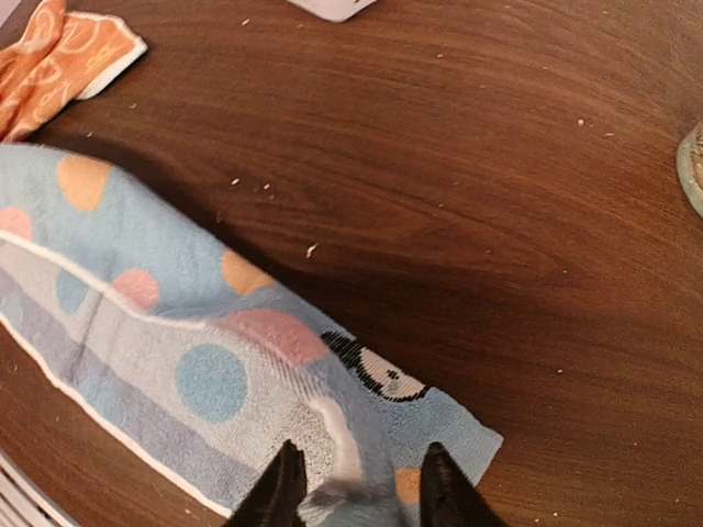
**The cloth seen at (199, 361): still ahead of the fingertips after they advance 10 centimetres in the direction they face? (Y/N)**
N

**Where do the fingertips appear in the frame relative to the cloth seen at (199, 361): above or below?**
below

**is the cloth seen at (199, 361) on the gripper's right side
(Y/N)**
N

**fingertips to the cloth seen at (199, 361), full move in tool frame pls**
left: 8.8 centimetres, down: 3.8 centimetres, forward: 8.6 centimetres

